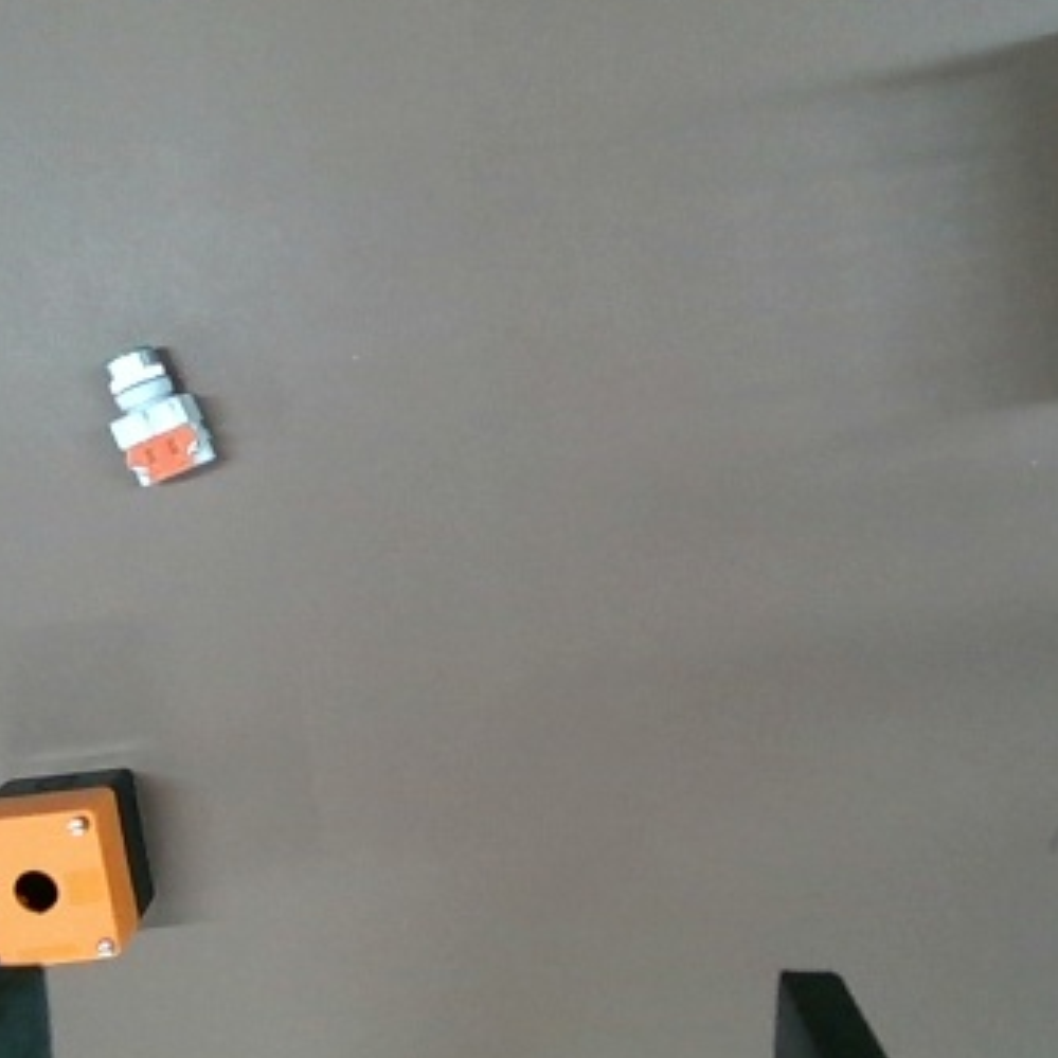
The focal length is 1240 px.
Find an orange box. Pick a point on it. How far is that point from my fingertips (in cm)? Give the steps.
Where the fingertips would meet: at (412, 1041), depth ≈ 16.4 cm
Orange box: at (52, 849), depth ≈ 59.6 cm
Ahead = object depth − fingertip depth = 59.6 − 16.4 = 43.2 cm
Right of the fingertips ≈ -20.2 cm
Down from the fingertips ≈ 7.1 cm
Distance = √(ahead² + right² + down²) = √(43.2² + (-20.2)² + 7.1²) = 48.2 cm
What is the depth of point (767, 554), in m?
0.628
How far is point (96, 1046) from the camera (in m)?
0.681
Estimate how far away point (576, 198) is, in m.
0.597
